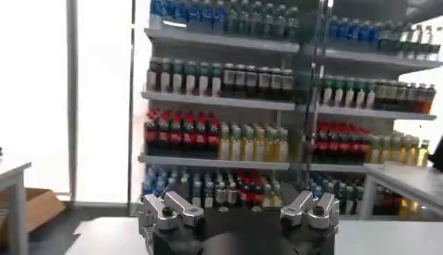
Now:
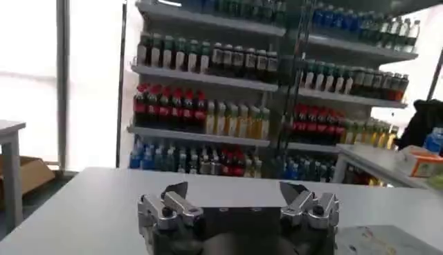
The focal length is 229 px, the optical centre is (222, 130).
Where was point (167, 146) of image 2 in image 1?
[180, 174]
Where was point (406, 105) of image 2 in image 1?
[435, 117]
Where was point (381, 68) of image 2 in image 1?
[403, 79]
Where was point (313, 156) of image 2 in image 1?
[338, 177]
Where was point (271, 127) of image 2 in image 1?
[290, 148]
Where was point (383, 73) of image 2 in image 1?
[406, 84]
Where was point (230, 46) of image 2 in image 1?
[241, 66]
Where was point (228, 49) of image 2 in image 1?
[239, 69]
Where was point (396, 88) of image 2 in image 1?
[422, 99]
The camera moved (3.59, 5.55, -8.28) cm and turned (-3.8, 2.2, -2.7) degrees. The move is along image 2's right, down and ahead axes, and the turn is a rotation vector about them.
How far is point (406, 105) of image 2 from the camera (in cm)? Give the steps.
In image 1: (435, 117)
Lens distortion: small
Corrected for the turn = (435, 117) rotated by (3.8, -2.2, 2.7) degrees = (421, 112)
Shift in x = 421 − 406 = 15 px
Pixels from centre = 421 − 222 = 199 px
Depth = (focal length × move right − pixels from centre × move ahead) ÷ shift = (229 × 3.59 − 199 × (-8.28)) ÷ 15 = (822.11 − (-1647.72)) ÷ 15 = 2469.83 ÷ 15 = 164.7 cm
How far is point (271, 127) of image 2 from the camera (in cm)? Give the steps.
In image 1: (290, 148)
Lens distortion: small
Corrected for the turn = (290, 148) rotated by (3.8, -2.2, 2.7) degrees = (280, 136)
Shift in x = 280 − 271 = 9 px, too small to triangulate
Estimated depth ≈ 149.1 cm
